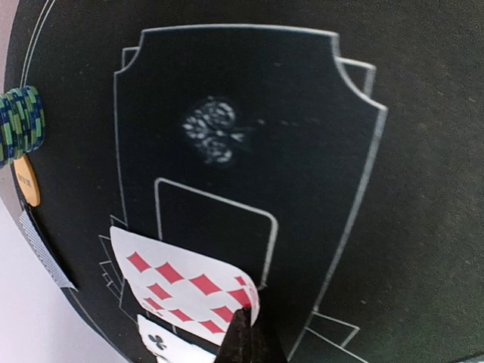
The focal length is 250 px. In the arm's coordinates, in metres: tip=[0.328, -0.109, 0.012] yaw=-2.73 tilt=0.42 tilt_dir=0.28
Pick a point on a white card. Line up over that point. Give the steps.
White card: at (193, 290)
Spot straight below the gripper: (253, 316)
Gap right in the image ≈ -0.027 m
Gap up in the image ≈ 0.005 m
Image right, in the arm's axes = (cos(yaw), sin(yaw)) = (cos(-2.73), sin(-2.73)) = (-0.916, -0.400)
Image up, in the arm's axes = (-sin(yaw), cos(yaw)) = (0.400, -0.916)
Move = gap right · image right + gap up · image up = -0.027 · (-0.916, -0.400) + 0.005 · (0.400, -0.916) = (0.027, 0.006) m
Target = tip + move = (0.328, -0.109) + (0.027, 0.006) = (0.355, -0.103) m
Distance to move = √(0.027² + 0.006²) = 0.028 m
Lined up already (within 0.02 m)? 0.028 ≥ 0.02, so no
